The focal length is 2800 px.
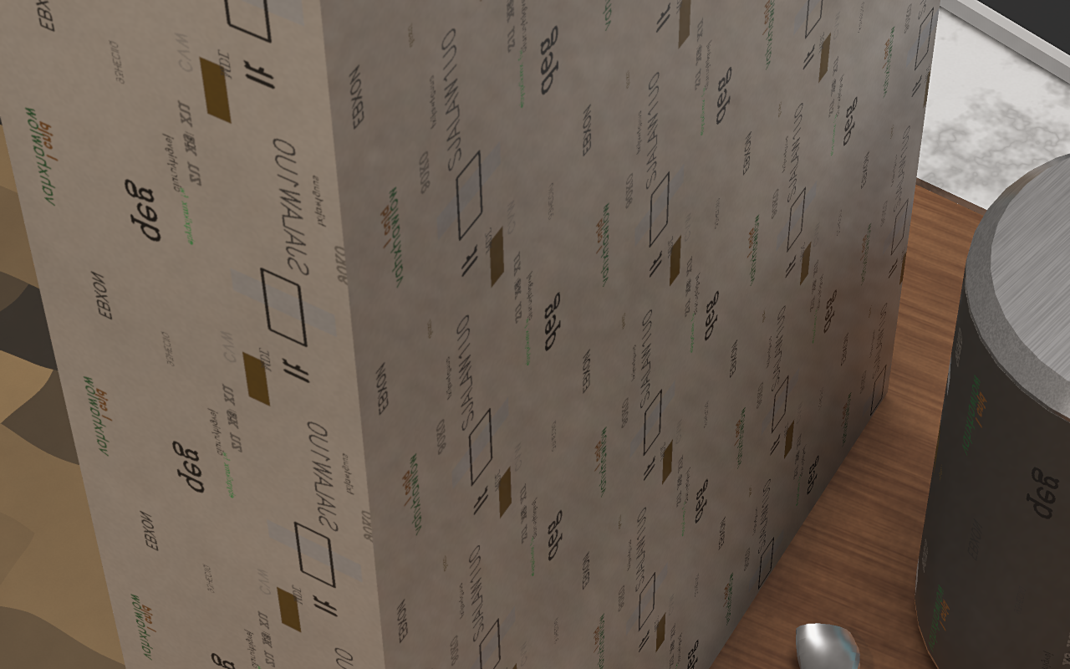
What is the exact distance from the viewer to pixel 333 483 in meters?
0.377

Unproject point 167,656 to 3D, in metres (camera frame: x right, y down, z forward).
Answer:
(-0.058, 0.051, 0.444)

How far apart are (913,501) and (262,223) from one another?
0.295 m

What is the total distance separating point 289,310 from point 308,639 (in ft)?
0.254

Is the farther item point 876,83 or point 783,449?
point 783,449

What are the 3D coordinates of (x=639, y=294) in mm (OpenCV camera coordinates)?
(17, -6, 444)

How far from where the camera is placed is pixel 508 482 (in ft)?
1.389

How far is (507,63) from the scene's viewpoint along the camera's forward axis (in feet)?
1.178

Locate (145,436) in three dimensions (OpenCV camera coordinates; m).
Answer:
(-0.055, 0.015, 0.397)

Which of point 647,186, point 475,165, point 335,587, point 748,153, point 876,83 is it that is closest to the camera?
point 475,165

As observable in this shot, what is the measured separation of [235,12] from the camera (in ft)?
1.033

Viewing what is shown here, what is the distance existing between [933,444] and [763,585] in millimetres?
55

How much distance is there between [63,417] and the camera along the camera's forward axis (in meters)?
1.503

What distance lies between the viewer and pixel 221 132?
0.333m

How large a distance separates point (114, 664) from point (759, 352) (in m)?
0.931

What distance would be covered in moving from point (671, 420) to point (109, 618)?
97.2 centimetres

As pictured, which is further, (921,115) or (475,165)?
(921,115)

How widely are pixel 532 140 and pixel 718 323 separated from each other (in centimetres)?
11.9

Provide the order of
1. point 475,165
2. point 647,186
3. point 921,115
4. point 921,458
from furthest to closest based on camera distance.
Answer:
1. point 921,458
2. point 921,115
3. point 647,186
4. point 475,165

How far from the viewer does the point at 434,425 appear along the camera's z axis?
0.386 m

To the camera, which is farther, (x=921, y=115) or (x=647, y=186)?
(x=921, y=115)

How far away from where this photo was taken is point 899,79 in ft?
1.746

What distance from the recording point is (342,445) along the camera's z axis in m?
0.369
